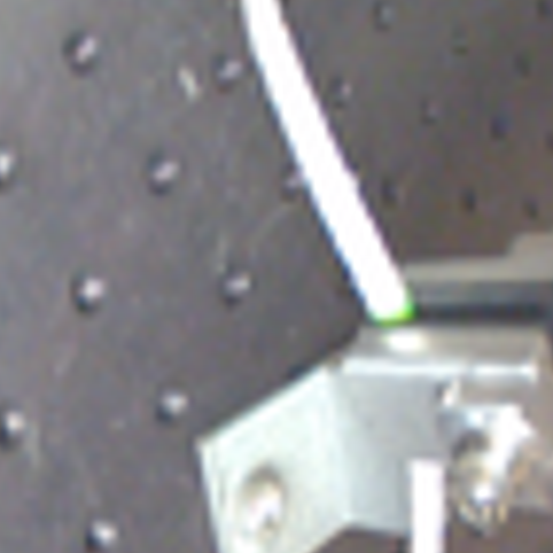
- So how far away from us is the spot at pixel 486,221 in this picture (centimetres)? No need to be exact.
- 24 cm, roughly.
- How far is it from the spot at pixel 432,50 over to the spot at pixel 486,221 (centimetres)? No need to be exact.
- Somewhere around 4 cm.
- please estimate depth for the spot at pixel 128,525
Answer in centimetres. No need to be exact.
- The depth is 16 cm.
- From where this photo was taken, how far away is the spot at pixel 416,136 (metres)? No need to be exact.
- Roughly 0.22 m.
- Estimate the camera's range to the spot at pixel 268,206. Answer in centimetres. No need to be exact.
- It's about 19 cm away.
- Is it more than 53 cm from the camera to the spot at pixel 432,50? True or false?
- False
